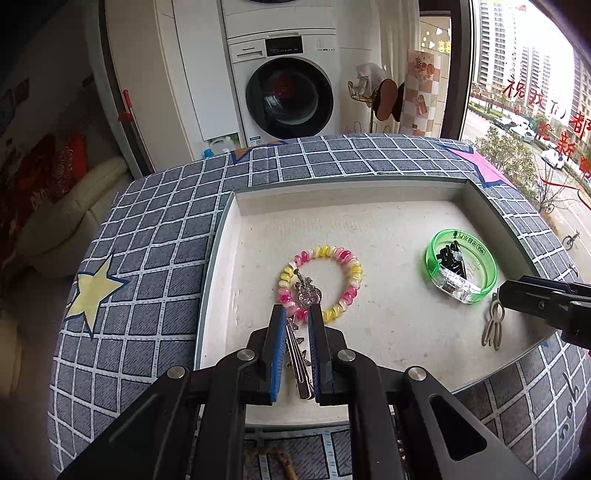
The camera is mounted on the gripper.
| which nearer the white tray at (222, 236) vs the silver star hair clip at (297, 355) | The silver star hair clip. |
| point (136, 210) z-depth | 29 cm. |
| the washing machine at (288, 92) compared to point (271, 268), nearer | Point (271, 268). |
